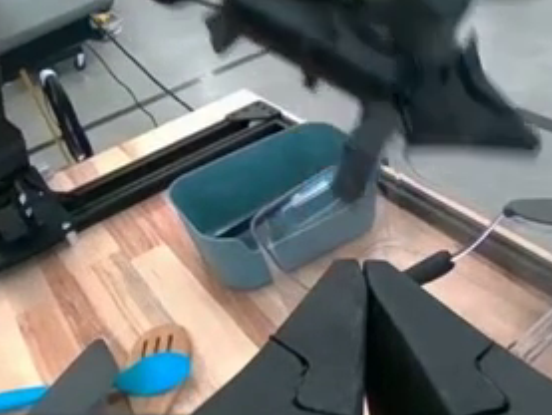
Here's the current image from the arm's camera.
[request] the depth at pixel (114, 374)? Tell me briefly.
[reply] Depth: 0.540 m.
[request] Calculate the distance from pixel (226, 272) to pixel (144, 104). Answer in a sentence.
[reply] My estimate is 2.766 m.
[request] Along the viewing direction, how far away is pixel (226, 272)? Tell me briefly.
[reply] Estimated at 0.645 m.
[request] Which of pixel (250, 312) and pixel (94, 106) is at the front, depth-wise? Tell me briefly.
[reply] Closer: pixel (250, 312)
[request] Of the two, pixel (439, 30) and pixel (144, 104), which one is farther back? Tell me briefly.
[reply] pixel (144, 104)
